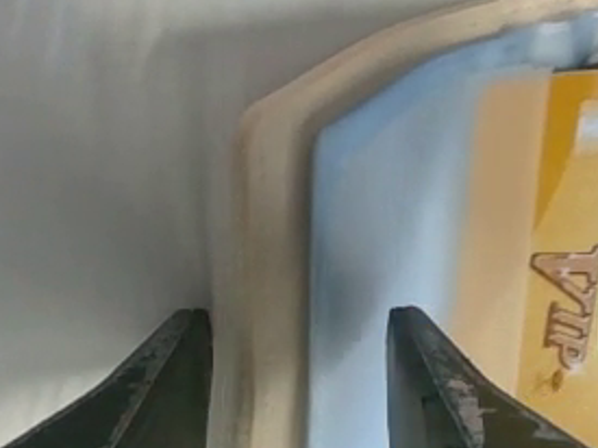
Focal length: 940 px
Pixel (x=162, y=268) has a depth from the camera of 5.6in.
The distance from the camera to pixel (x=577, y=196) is 6.7in.
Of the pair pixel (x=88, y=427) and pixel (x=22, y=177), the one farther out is pixel (x=22, y=177).
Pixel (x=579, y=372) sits 7.4in from the camera.
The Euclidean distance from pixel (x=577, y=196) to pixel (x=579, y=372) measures 1.6in.
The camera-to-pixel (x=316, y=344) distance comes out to 6.1in.
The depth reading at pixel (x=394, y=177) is 5.9in.
